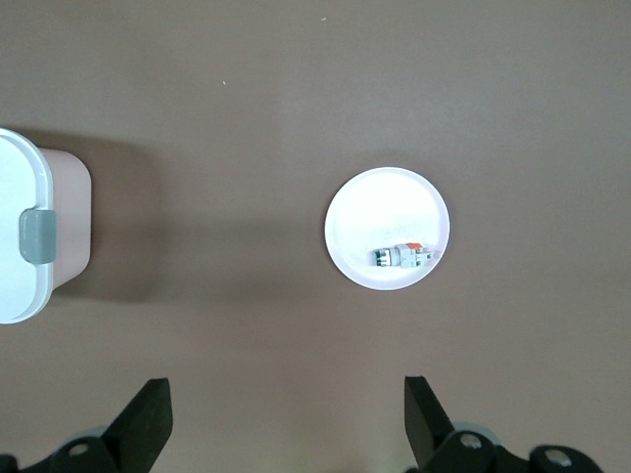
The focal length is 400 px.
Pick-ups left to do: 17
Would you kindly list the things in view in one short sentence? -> A lidded container, a round white dish, a small item with an orange-red part, and two dark gripper fingers are in view.
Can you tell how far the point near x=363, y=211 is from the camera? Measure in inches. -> 23.6 inches.
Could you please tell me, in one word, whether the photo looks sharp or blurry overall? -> Sharp
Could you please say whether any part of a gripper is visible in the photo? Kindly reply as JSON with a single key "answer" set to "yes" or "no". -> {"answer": "yes"}
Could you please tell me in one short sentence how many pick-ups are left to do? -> There are 17 pick-ups left to do.
